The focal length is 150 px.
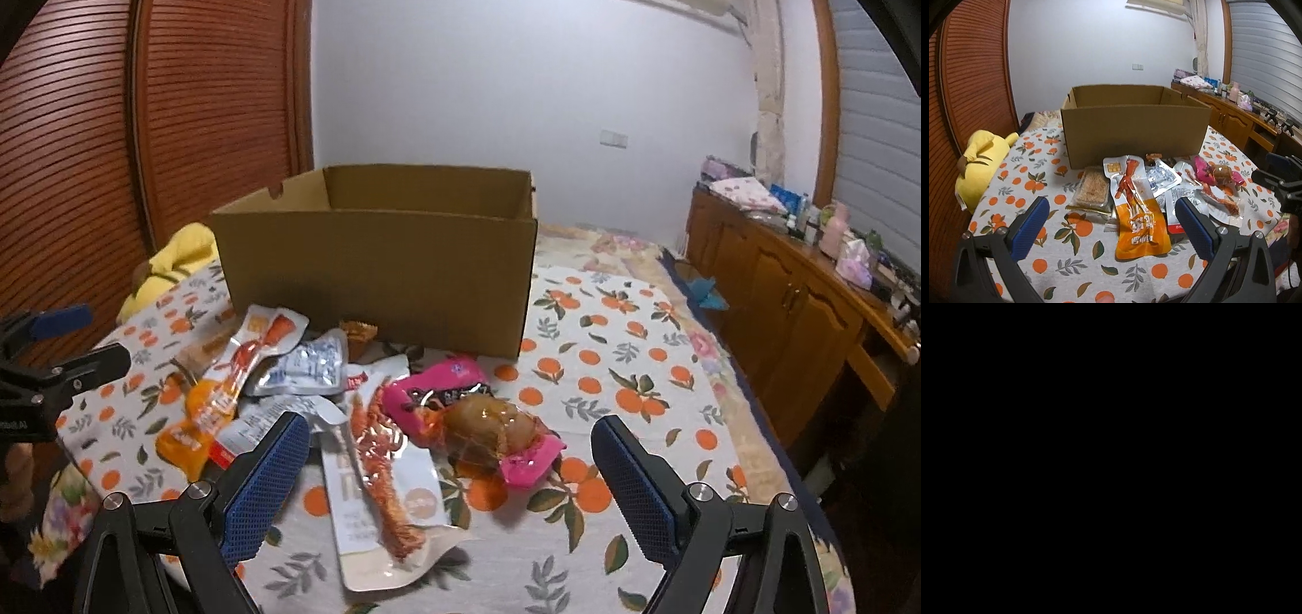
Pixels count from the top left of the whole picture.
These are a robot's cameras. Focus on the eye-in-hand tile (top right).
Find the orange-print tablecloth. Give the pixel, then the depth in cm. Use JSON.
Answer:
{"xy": [1074, 256], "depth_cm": 14.9}

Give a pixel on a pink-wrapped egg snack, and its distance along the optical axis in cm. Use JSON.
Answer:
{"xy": [1216, 174], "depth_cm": 23.6}

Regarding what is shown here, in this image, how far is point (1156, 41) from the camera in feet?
5.801

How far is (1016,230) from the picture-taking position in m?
0.061

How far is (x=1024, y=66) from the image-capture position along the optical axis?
1610mm

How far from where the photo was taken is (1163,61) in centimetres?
196.3

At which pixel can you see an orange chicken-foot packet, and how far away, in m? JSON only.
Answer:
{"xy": [1139, 212], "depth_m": 0.188}

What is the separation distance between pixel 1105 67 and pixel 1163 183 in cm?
209.8

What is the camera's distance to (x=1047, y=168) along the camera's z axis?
0.292 m

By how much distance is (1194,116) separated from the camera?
0.935 ft

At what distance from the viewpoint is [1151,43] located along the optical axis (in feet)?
5.830

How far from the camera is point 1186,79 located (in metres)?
1.772

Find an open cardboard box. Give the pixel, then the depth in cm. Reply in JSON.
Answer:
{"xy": [1134, 129], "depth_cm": 27.9}

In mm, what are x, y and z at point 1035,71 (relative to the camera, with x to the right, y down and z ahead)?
(-1134, -1146, 1704)

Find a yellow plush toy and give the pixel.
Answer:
[981,163]

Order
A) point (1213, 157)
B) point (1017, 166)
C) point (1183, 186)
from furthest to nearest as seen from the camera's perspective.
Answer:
point (1213, 157), point (1017, 166), point (1183, 186)

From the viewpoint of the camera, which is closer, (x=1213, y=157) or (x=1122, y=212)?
(x=1122, y=212)

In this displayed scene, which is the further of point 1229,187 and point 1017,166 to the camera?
point 1017,166

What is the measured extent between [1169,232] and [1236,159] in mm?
331

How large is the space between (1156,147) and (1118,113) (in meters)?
0.120

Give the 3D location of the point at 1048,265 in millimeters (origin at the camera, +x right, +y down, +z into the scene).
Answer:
(-82, 140, 132)

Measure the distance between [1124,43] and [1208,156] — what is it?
208.8 cm
